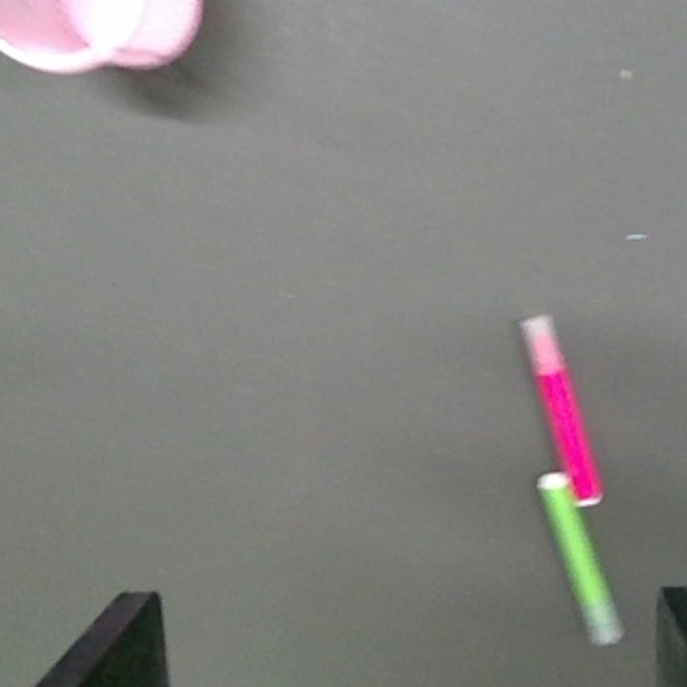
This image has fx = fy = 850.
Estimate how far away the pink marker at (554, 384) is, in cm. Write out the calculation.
Actual size: about 13.1 cm
Endpoints: (534, 317), (591, 502)
Apparent size = sqrt((591 - 534)^2 + (502 - 317)^2) = 194 px
Depth = focal length * actual size / apparent size = 850 * 13.1 / 194 = 57.4 cm
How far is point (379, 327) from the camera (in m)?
0.536
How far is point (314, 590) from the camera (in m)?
0.587
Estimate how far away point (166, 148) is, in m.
0.508
